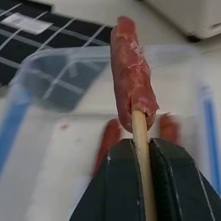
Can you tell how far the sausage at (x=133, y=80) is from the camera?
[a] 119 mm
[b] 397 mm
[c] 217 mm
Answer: [a] 119 mm
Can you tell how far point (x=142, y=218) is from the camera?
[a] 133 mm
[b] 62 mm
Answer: [b] 62 mm
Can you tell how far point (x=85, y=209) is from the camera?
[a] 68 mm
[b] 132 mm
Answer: [a] 68 mm
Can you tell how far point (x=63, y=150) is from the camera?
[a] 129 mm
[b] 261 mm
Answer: [b] 261 mm
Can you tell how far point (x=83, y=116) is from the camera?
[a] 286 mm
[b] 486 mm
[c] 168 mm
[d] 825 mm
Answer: [a] 286 mm
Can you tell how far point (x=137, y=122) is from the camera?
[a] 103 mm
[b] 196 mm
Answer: [a] 103 mm
